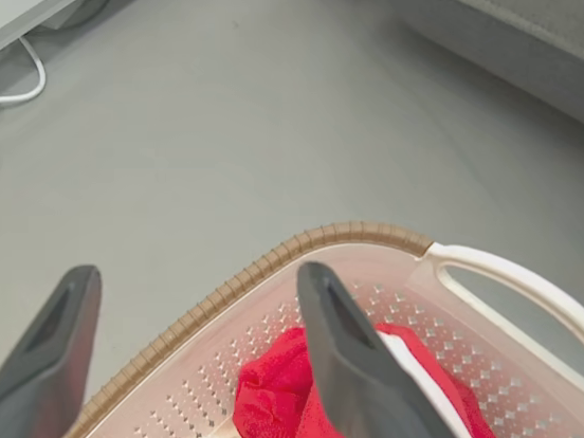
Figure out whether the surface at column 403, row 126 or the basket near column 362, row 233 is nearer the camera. Of the basket near column 362, row 233 and the surface at column 403, row 126, the one in front from the camera's view is the basket near column 362, row 233.
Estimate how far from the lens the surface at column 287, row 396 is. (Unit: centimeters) From the lens, the surface at column 287, row 396 is about 32.9 cm away.
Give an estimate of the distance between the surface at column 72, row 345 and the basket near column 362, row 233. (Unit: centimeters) The distance separating the surface at column 72, row 345 and the basket near column 362, row 233 is roughly 22.6 cm.
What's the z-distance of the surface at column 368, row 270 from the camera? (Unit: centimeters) The distance from the camera to the surface at column 368, row 270 is 31.0 cm.
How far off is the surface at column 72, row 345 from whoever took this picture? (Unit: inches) Seen from the camera, the surface at column 72, row 345 lies at a depth of 3.1 in.
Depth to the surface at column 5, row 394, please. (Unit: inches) The camera sees the surface at column 5, row 394 at a depth of 2.7 in.
